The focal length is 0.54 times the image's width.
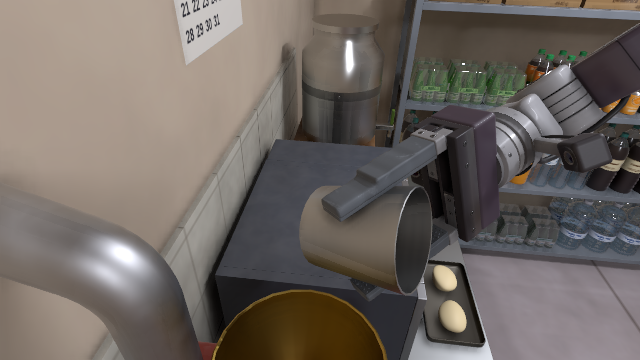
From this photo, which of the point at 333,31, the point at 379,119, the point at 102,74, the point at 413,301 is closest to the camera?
the point at 102,74

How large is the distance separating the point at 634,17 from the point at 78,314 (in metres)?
2.023

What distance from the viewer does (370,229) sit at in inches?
9.92

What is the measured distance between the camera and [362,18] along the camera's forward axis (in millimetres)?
1171

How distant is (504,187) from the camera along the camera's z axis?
1.963 meters

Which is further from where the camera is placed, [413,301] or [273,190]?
[273,190]

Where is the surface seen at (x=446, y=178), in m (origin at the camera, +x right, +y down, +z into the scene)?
(0.112, -0.001, 0.316)

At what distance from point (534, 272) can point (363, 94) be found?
1.776m

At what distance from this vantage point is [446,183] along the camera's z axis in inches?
12.51

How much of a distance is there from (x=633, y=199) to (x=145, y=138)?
2410 mm

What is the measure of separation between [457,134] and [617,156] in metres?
2.100

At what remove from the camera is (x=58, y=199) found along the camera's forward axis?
320mm

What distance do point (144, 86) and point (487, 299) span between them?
211.2 centimetres

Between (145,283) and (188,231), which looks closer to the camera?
(145,283)

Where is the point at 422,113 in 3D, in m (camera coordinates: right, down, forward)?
(0.639, -0.415, 2.217)

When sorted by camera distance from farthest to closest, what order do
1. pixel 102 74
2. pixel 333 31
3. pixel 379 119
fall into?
pixel 379 119, pixel 333 31, pixel 102 74

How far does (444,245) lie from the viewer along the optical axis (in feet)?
1.076

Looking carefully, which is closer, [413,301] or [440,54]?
[413,301]

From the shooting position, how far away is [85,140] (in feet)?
1.137

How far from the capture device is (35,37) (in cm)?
28.4

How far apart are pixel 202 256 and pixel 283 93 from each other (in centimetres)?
75.6

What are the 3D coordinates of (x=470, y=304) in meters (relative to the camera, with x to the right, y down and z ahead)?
(0.408, 0.338, 0.965)

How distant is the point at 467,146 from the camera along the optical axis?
0.282m
